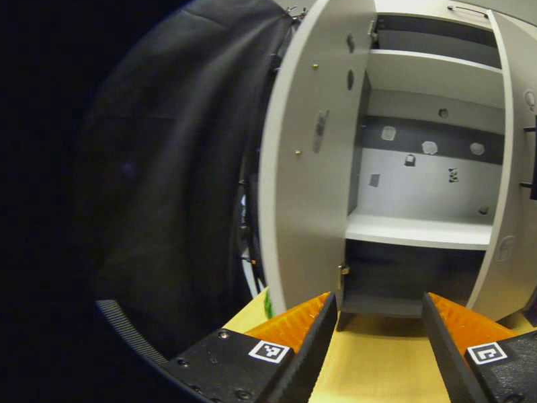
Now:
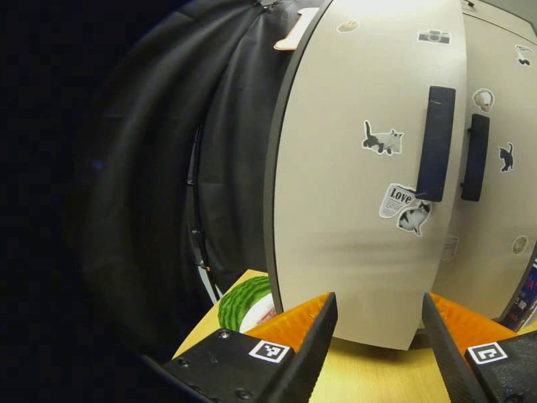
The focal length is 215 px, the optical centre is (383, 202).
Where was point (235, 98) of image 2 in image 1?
hidden
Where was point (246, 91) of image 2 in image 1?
hidden
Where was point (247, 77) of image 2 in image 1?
hidden
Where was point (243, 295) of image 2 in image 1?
hidden
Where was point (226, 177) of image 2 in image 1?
hidden
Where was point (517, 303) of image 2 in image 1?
out of view
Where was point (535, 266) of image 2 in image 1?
out of view
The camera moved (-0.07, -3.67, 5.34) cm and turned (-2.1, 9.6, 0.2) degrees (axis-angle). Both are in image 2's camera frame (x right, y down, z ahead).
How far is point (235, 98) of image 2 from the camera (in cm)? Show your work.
Same point in image 1: hidden, so can't triangulate
Depth by eye ≈ 48.6 cm
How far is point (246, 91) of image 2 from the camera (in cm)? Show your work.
Same point in image 1: hidden, so can't triangulate
Depth by eye ≈ 50.2 cm
